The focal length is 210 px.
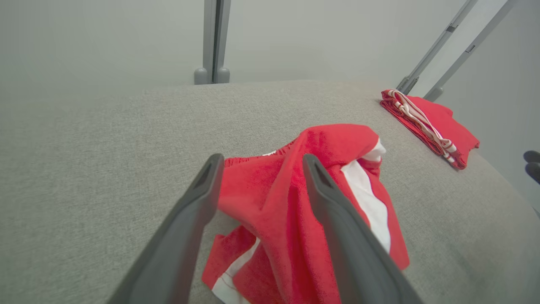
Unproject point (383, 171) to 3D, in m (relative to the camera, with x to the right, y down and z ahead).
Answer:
(0.164, 0.035, 0.295)

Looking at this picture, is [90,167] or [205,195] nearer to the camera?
[205,195]

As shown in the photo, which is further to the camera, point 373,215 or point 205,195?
point 373,215

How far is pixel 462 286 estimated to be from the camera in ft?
0.717

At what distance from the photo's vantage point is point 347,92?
454 millimetres

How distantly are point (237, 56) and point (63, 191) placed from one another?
550 mm

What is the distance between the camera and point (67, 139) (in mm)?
217

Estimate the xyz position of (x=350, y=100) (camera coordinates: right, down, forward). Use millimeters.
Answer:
(169, -97, 428)

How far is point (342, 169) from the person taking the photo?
0.449 feet

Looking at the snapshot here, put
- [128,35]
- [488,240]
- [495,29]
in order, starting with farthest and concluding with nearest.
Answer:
[495,29]
[128,35]
[488,240]

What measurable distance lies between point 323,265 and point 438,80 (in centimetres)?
140.6

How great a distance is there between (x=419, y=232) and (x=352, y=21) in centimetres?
70.1

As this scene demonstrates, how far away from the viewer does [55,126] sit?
0.740ft

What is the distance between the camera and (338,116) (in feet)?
1.194

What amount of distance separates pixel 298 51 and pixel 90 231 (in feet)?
2.310

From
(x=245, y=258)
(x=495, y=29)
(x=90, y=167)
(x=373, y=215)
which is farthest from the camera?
(x=495, y=29)

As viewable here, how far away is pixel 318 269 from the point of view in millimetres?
108

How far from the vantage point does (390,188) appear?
0.276 m

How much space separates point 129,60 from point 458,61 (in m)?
1.431

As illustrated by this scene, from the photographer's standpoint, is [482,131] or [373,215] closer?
[373,215]

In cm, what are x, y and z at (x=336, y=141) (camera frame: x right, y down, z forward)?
(4.5, -0.4, 13.8)

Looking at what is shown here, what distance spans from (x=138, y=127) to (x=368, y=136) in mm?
253

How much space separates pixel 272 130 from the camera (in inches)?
11.71
